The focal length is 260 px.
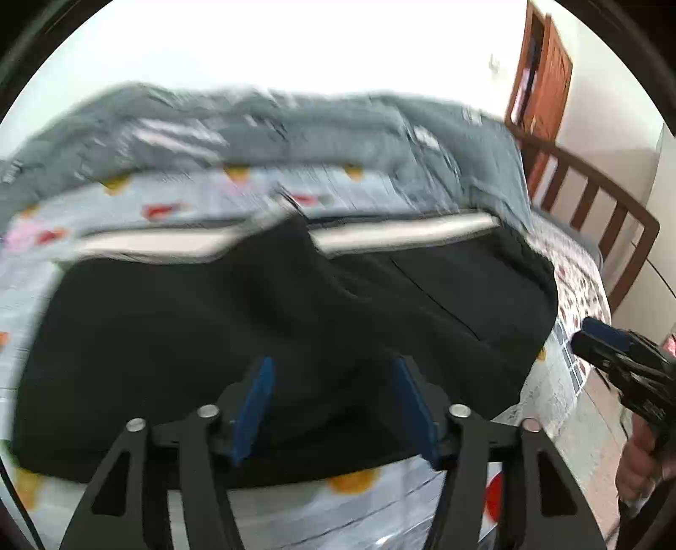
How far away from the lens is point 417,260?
29.1cm

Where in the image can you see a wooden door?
[545,85]

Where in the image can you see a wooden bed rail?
(613, 230)

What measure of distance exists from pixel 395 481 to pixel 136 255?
0.862 feet

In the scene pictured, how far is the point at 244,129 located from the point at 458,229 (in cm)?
40.4

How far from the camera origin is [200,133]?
0.350 m

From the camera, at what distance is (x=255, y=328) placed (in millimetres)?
170

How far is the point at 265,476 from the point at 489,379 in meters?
0.171

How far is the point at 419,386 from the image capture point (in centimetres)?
8.7

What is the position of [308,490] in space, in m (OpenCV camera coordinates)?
(-0.014, 0.108, 0.113)

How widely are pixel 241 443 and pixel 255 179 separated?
1.517ft

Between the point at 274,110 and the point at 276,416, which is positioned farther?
the point at 274,110

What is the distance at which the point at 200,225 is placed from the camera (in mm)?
237

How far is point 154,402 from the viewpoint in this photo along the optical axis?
111 millimetres

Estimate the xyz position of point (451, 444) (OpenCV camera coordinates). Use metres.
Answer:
(0.035, 0.046, 0.063)

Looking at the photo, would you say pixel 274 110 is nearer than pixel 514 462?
No

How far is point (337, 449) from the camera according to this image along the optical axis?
0.420ft

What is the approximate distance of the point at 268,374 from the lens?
0.107m

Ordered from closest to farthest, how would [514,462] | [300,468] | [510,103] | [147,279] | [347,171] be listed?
[514,462], [300,468], [147,279], [347,171], [510,103]
